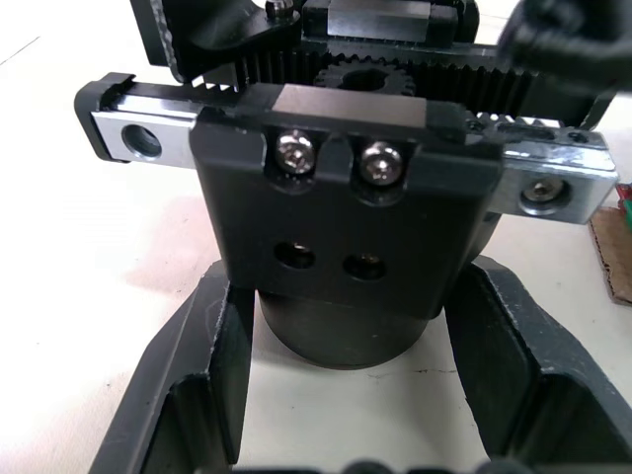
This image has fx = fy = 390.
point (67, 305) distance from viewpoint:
102 millimeters
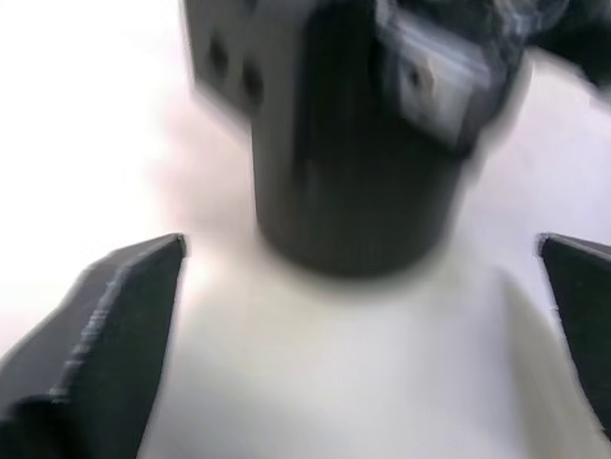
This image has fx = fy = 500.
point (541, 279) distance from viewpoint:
107 millimeters
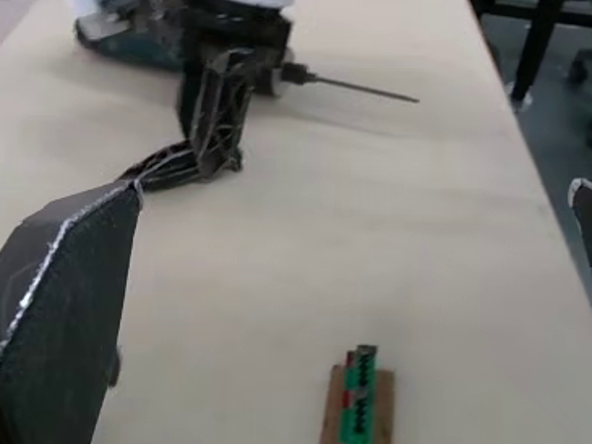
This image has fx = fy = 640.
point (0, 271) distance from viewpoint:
71 millimeters
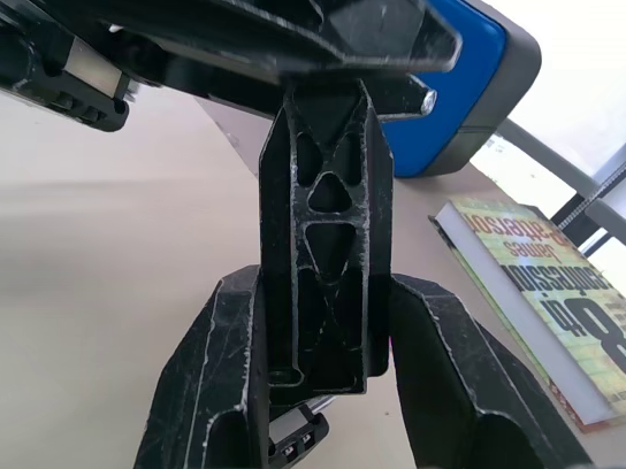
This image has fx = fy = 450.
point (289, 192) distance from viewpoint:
86 millimeters
